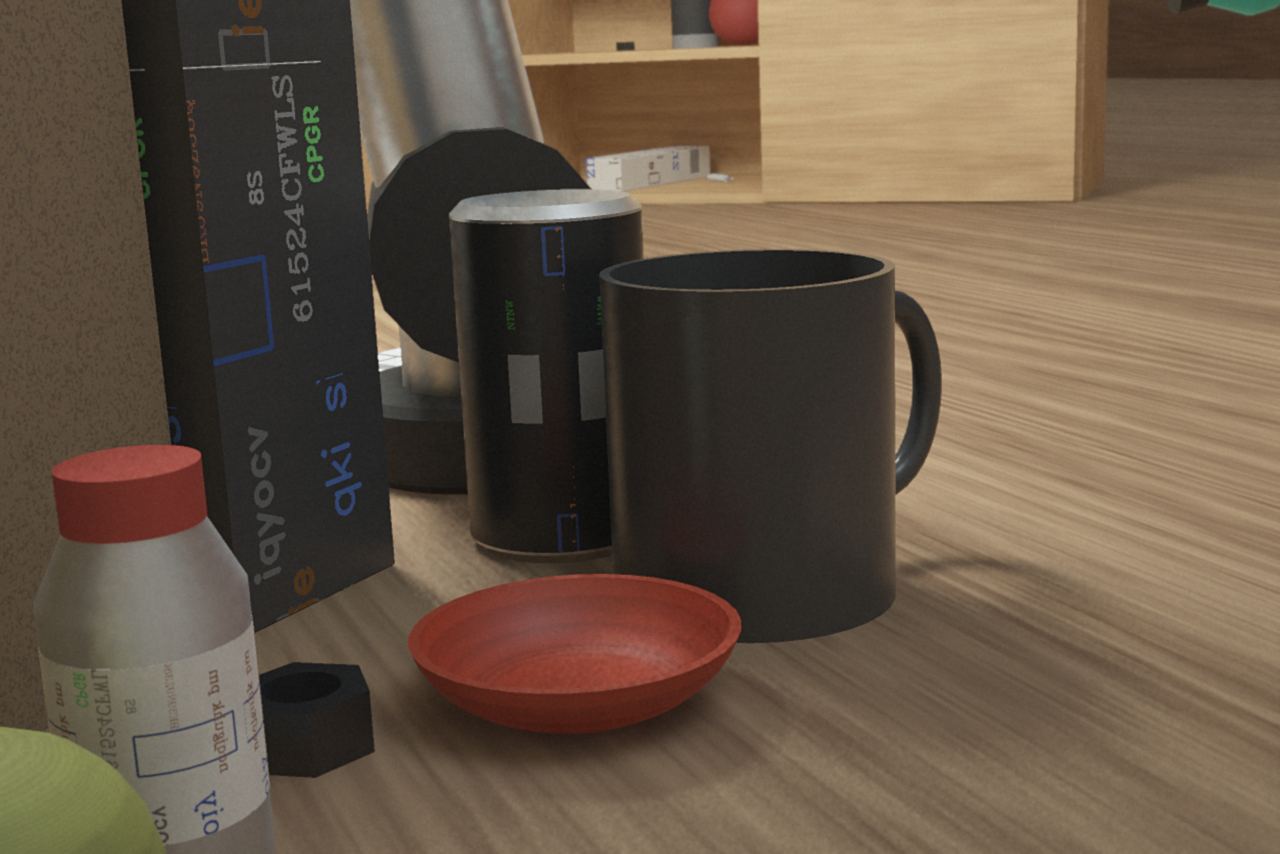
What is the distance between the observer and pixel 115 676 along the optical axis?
32.6 centimetres

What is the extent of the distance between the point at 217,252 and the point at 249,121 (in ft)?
0.135

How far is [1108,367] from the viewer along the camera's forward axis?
2.721 ft

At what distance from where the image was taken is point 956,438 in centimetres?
70.0

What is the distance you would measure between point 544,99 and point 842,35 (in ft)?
1.427

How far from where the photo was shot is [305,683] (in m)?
0.421

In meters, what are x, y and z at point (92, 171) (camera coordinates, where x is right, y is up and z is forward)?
(-0.150, 0.070, 0.442)

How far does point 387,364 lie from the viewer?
2.715 ft

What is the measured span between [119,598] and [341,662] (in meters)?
0.153

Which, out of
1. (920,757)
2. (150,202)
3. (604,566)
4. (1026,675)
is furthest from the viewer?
(604,566)

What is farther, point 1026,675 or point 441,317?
point 441,317

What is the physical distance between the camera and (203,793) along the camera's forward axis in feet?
1.105

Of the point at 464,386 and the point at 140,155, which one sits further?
the point at 464,386

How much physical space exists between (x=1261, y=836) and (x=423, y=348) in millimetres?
377

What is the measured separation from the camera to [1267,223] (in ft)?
4.497

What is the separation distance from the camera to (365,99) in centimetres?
63.9

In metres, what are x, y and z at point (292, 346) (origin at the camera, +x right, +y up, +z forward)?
(-0.108, 0.025, 0.503)
